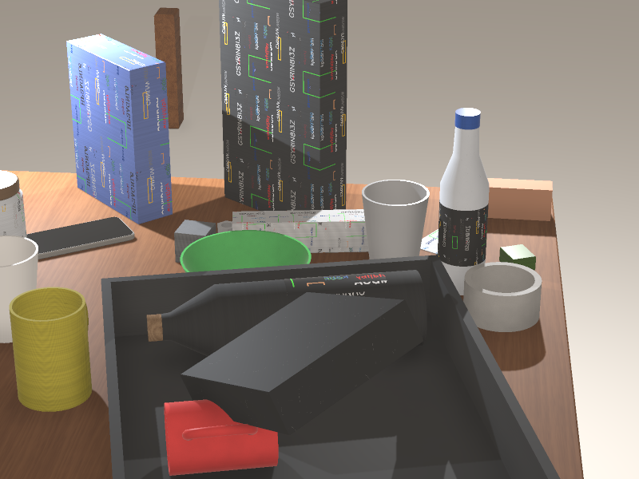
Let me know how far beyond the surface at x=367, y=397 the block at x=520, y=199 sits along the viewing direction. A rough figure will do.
About 0.4 meters.
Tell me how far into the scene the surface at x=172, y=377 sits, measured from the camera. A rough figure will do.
About 1.6 meters.
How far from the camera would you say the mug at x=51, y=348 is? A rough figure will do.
About 1.5 meters.
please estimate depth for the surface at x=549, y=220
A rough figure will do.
About 2.0 meters.
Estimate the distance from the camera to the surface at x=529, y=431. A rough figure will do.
About 1.4 meters.
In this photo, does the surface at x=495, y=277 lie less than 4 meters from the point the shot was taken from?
Yep.
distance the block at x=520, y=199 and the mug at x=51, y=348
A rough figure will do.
About 0.8 meters.
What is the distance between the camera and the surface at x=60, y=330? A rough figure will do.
About 1.5 meters.
